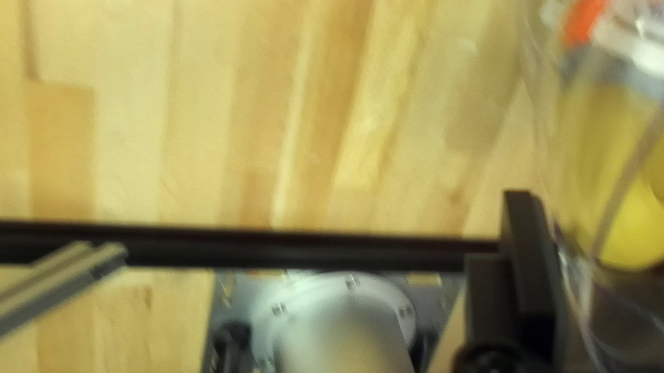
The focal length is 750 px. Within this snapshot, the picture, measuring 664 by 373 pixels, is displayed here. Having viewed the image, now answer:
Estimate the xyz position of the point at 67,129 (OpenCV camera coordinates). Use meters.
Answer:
(-0.146, -0.031, 0.447)

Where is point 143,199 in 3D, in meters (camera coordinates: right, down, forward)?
(-0.114, 0.009, 0.483)

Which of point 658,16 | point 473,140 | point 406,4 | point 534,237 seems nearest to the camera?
point 534,237

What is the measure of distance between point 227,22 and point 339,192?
136 mm

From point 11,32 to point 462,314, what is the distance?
0.365m

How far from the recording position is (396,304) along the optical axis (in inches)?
21.98

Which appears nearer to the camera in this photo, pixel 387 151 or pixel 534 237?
pixel 534 237

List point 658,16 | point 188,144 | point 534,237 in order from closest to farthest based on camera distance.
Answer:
point 534,237
point 658,16
point 188,144

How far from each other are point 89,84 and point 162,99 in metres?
0.038

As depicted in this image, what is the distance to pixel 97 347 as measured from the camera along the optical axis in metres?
0.551

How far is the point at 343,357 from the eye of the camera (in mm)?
469

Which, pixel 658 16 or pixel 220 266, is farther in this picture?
pixel 220 266

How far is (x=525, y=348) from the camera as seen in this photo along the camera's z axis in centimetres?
10.2

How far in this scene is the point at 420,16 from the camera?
1.437 ft

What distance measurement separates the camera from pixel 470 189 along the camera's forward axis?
521 millimetres

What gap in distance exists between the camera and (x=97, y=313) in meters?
0.532

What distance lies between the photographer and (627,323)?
64.2 centimetres

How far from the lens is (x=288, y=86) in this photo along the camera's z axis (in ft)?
1.481

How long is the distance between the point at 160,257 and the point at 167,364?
0.390 ft

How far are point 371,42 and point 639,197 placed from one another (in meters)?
0.181

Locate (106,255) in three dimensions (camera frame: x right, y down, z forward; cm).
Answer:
(-13.3, 4.2, 46.7)

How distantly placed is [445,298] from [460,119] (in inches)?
6.15

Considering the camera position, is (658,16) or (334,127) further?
(334,127)
